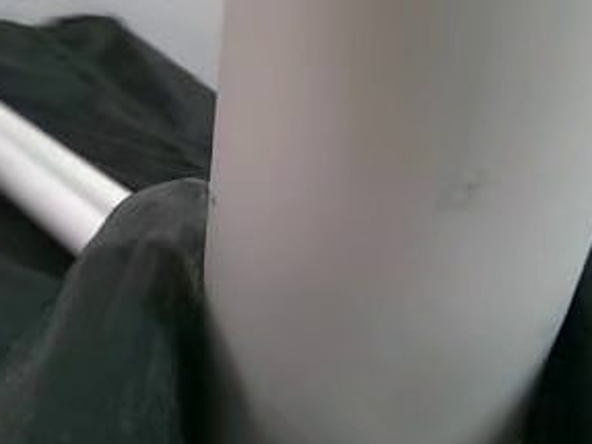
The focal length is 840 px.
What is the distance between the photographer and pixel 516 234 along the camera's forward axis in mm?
60

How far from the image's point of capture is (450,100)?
0.180 ft

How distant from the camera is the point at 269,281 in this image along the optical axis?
6.4 centimetres

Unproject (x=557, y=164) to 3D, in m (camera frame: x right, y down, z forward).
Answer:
(0.018, -0.004, 0.058)

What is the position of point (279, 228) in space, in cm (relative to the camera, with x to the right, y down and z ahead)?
(-0.1, 0.0, 6.2)

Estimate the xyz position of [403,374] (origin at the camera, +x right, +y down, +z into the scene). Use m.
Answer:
(0.008, 0.012, 0.065)

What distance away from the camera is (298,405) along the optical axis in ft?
0.223

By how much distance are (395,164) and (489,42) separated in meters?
0.010

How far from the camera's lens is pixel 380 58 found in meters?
0.055

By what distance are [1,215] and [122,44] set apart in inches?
13.39

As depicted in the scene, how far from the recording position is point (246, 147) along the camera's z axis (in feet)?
0.202

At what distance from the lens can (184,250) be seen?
72mm

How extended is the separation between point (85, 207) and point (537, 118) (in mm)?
513

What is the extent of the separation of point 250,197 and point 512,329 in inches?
0.89

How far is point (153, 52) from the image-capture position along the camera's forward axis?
86.5 centimetres

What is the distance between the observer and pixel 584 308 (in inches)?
2.67

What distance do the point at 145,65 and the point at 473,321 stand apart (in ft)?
2.725
